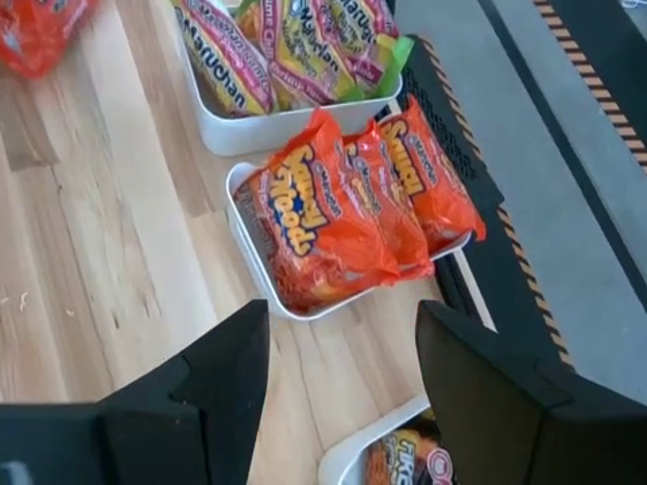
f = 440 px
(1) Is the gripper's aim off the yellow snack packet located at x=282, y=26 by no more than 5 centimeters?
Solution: No.
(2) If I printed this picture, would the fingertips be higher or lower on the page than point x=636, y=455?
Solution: The fingertips are higher in the picture.
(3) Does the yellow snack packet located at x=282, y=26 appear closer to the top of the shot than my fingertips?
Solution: Yes.
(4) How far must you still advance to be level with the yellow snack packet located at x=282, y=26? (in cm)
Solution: I'd say 35.4 centimeters.
